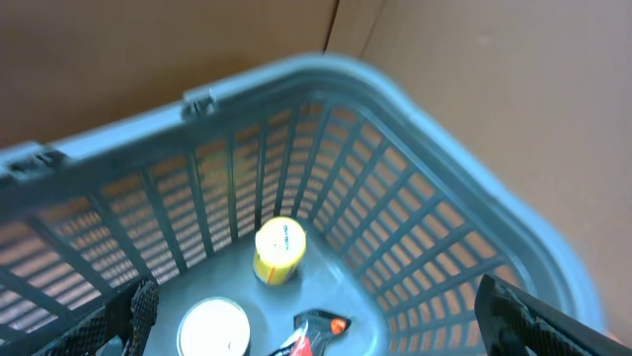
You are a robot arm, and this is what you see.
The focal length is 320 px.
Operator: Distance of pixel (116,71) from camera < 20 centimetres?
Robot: no
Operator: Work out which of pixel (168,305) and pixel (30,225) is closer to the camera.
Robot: pixel (30,225)
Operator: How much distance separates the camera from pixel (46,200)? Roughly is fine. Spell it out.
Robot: twenty centimetres
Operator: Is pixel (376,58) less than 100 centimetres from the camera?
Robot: yes
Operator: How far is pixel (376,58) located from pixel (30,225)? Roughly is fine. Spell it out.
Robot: fifty-nine centimetres
